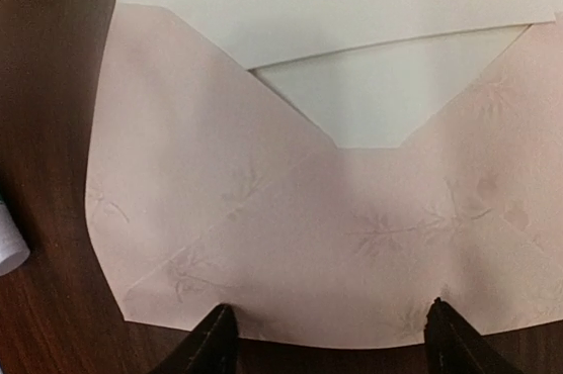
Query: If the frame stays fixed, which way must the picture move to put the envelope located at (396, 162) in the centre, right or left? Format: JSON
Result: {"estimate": "left"}
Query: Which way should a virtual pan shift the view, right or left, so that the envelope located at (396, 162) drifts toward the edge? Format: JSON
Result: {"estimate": "left"}
